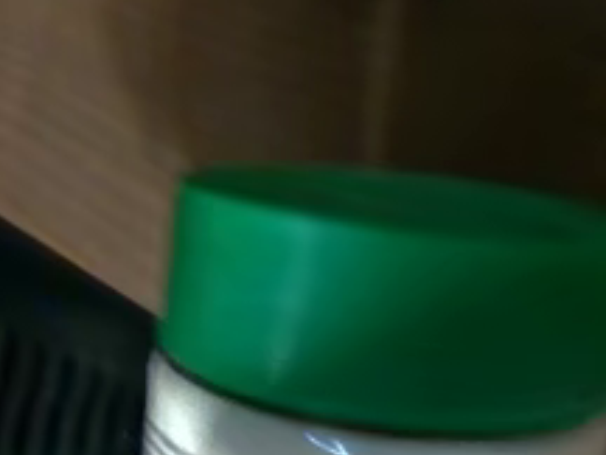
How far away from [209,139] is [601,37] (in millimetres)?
94

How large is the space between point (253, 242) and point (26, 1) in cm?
17.1

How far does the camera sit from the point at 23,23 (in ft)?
0.842

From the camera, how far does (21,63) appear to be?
0.850 ft

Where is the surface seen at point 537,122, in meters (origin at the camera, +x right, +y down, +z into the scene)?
(0.040, -0.018, 0.152)

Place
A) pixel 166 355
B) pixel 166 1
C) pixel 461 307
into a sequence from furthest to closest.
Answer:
pixel 166 1
pixel 166 355
pixel 461 307

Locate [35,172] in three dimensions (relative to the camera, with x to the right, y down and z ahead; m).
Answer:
(-0.072, -0.014, 0.257)

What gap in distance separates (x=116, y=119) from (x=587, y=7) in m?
0.125

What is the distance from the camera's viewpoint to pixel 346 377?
10.6 cm

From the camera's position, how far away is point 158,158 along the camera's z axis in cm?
22.1

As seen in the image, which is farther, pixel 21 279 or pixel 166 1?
pixel 166 1

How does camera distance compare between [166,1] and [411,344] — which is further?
[166,1]

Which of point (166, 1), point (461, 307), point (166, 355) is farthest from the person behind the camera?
point (166, 1)

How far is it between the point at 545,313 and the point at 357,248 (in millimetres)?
24

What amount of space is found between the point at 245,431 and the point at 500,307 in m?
0.034

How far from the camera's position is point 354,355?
10.6 centimetres

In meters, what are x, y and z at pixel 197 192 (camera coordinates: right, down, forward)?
(-0.013, -0.004, 0.121)

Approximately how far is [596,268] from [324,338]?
3.5 centimetres

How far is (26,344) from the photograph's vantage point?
0.132 metres

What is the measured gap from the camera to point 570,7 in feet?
0.483

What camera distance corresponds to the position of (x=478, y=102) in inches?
6.30

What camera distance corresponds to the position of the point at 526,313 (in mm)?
105

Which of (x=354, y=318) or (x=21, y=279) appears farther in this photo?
(x=21, y=279)
